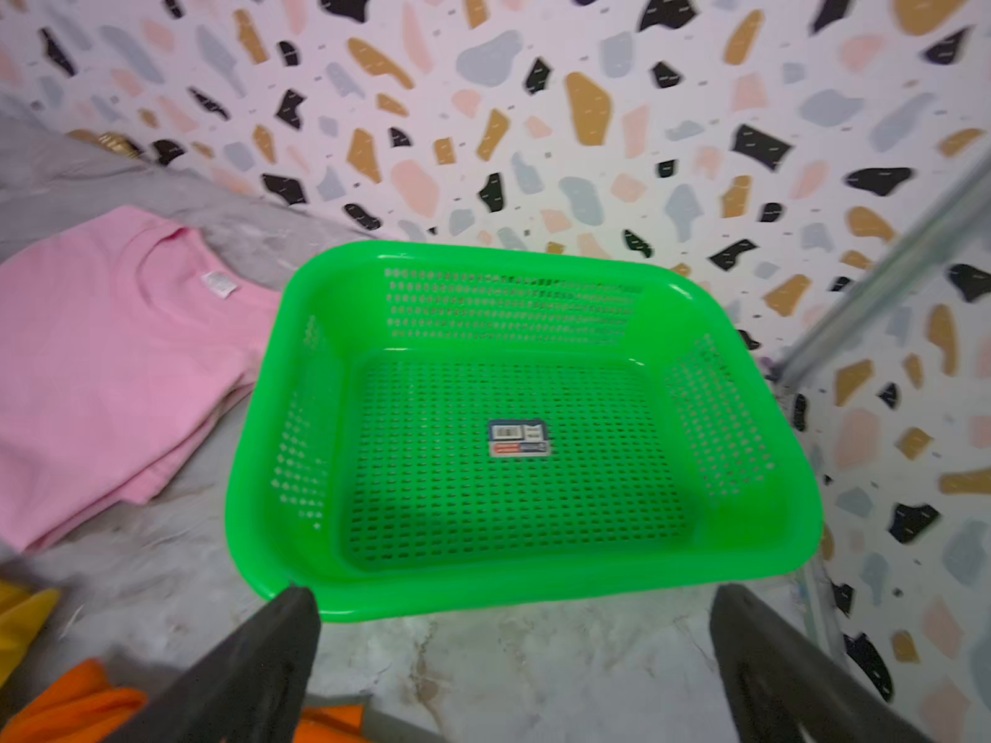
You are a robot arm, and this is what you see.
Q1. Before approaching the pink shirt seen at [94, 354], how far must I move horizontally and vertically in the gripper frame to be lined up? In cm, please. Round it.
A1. The alignment correction needed for the pink shirt seen at [94, 354] in the tool frame is 34 centimeters left and 5 centimeters down.

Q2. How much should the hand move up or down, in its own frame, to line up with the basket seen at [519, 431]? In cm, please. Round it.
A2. For the arm to point straight at the basket seen at [519, 431], its up/down shift in the gripper's own frame is 13 centimeters down.

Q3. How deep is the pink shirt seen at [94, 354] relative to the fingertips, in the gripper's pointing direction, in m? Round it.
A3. 0.24 meters.

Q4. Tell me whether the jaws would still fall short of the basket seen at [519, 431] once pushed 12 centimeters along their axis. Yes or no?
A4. yes

